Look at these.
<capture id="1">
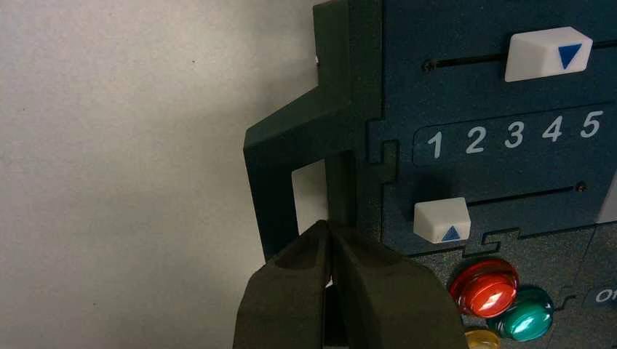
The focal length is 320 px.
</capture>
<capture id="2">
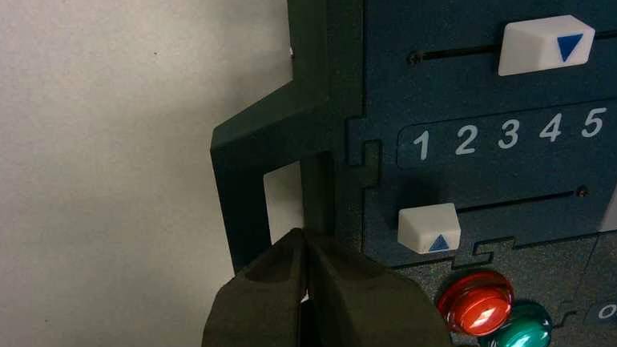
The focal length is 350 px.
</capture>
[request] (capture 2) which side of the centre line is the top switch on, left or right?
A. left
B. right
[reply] B.
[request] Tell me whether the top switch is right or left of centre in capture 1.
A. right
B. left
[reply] A.
